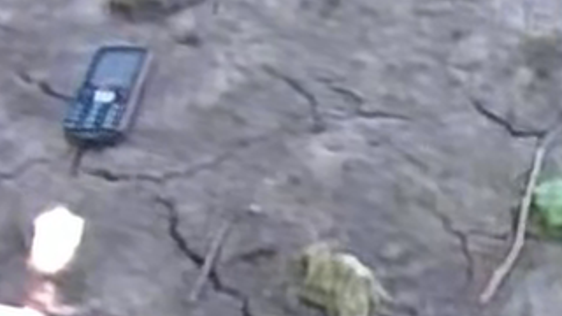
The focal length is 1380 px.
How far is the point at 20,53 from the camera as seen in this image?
1365 millimetres

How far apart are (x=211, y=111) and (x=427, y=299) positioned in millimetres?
316

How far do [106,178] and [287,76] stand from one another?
197 mm

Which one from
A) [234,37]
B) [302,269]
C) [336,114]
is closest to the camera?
[302,269]

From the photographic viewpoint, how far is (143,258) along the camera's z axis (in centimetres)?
110.5

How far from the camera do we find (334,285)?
1.021 m

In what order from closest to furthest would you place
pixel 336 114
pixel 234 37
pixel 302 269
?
pixel 302 269, pixel 336 114, pixel 234 37

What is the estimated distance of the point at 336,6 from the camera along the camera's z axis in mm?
1336

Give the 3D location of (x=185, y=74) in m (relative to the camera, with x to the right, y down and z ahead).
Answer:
(-0.090, -0.078, 1.302)

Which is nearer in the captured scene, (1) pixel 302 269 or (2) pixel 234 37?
(1) pixel 302 269

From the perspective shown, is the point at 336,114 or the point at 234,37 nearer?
the point at 336,114

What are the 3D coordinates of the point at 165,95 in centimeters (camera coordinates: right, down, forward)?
(-10.6, -5.7, 127.1)

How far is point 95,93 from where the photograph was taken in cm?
125.0

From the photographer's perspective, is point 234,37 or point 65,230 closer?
point 65,230

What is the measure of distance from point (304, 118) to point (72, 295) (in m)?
0.259

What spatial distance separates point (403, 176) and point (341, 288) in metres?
0.150

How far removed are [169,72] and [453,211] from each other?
0.348 metres

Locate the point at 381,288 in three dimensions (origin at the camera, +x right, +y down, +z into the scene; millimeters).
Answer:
(75, 97, 1028)

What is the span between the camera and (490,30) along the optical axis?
4.087ft

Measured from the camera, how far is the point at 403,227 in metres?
1.087

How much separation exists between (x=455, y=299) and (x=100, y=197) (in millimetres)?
324

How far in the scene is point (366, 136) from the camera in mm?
1180

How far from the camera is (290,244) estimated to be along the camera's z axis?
3.561 feet
